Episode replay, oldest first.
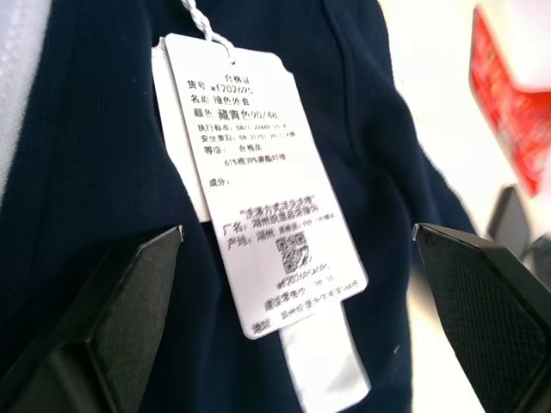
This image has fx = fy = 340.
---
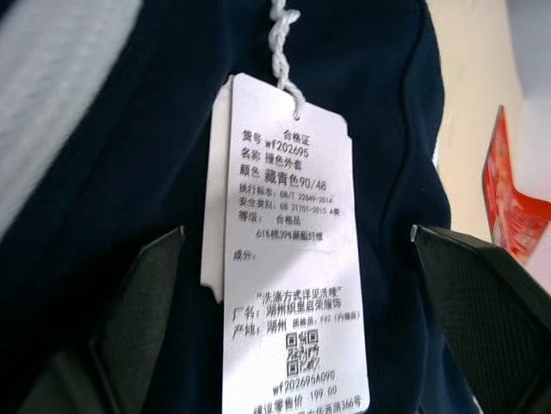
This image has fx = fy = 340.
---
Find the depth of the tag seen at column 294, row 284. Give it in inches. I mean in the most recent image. The distance from the camera to the tag seen at column 294, row 284 comes out to 4.3 in.
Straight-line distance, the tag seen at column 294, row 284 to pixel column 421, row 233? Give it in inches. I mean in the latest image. The segment joining the tag seen at column 294, row 284 and pixel column 421, row 233 has a length of 1.7 in.
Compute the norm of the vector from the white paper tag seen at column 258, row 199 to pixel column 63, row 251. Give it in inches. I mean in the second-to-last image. A straight line from the white paper tag seen at column 258, row 199 to pixel column 63, row 251 would be 2.6 in long.
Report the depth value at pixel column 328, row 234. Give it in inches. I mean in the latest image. Along the camera's viewing axis, pixel column 328, row 234 is 5.0 in out.
